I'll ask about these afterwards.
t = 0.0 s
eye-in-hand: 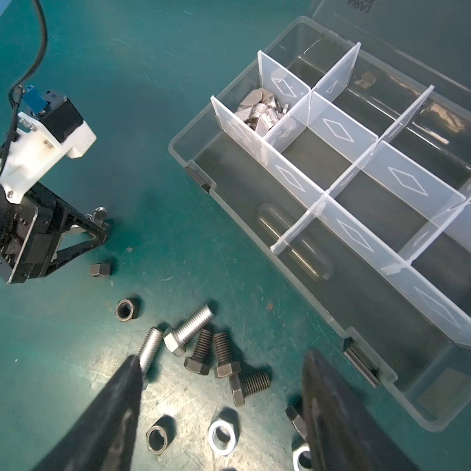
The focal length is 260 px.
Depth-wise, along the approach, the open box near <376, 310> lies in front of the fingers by 12 centimetres.
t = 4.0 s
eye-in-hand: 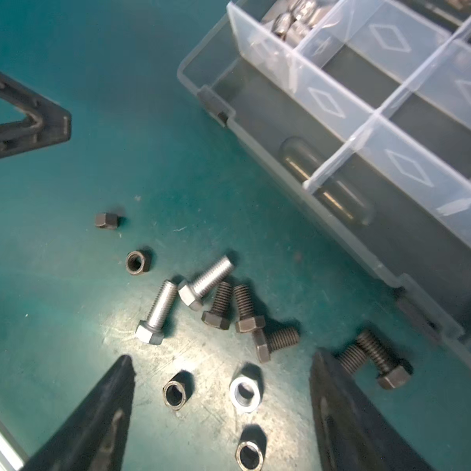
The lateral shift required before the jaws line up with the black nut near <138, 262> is 7 centimetres left.
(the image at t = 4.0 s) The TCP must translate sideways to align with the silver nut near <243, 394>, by 3 centimetres right.
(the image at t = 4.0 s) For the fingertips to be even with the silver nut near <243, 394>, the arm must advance 7 centimetres.
